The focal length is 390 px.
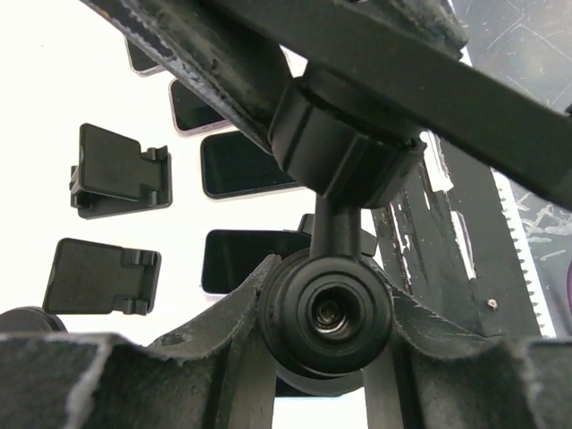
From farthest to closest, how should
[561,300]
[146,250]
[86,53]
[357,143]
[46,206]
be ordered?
[86,53] > [46,206] > [146,250] > [561,300] > [357,143]

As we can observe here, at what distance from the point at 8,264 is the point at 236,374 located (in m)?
0.54

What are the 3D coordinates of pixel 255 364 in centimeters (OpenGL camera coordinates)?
(-0.6, -3.1, -8.0)

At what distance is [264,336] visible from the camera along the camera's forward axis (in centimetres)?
9.0

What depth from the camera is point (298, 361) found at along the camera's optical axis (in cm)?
8.3

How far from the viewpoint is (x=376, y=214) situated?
41.2 cm

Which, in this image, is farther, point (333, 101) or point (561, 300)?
point (561, 300)

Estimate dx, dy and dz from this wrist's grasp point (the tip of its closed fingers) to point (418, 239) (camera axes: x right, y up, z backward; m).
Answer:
(0.127, -0.008, -0.246)

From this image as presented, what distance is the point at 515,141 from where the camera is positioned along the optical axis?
46mm

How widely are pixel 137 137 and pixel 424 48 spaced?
485mm

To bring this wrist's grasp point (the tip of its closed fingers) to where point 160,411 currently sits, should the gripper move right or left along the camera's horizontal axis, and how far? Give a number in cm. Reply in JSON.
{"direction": "left", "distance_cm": 2.7}

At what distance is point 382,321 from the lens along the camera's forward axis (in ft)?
0.27

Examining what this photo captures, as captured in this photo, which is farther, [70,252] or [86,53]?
[86,53]

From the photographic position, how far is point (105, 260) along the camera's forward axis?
1.316ft

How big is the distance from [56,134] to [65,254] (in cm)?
21.8

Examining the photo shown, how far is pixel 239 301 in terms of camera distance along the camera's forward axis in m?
0.10

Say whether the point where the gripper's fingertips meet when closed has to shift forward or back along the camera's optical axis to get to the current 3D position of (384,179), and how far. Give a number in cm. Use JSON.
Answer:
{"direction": "back", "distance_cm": 8.1}

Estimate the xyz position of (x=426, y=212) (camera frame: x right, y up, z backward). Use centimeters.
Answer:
(15.0, 0.2, -39.8)

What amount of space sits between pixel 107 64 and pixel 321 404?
484mm

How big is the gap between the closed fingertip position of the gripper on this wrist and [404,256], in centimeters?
27.1

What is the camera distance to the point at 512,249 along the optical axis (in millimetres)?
370

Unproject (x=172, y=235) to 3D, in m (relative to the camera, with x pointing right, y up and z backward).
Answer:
(-0.126, -0.024, -0.454)

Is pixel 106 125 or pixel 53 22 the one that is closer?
pixel 106 125

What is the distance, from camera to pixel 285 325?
0.266ft

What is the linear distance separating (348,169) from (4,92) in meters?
0.63

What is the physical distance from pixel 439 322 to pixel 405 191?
1.128 ft

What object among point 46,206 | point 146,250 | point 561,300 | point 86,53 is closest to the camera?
point 561,300
